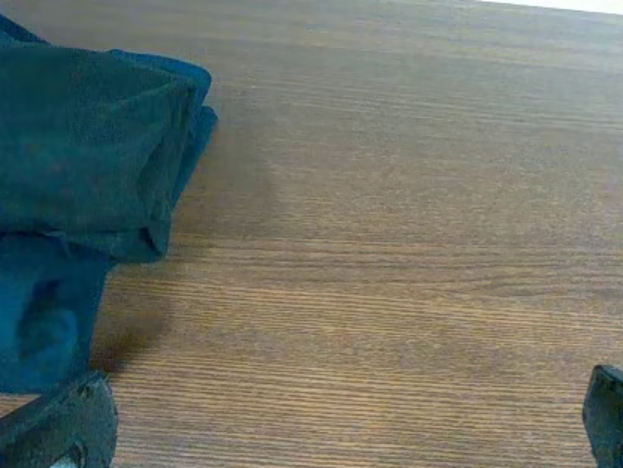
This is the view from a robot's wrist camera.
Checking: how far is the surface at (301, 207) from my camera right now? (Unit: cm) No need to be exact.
31
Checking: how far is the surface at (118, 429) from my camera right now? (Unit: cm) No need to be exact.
22
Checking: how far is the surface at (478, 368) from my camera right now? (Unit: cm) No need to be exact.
24
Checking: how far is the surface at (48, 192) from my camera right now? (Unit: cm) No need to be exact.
22
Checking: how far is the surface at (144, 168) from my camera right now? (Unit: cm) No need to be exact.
24
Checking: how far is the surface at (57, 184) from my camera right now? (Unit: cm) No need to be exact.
22
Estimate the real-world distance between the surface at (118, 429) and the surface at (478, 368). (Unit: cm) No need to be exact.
17
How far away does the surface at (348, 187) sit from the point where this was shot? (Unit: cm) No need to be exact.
32
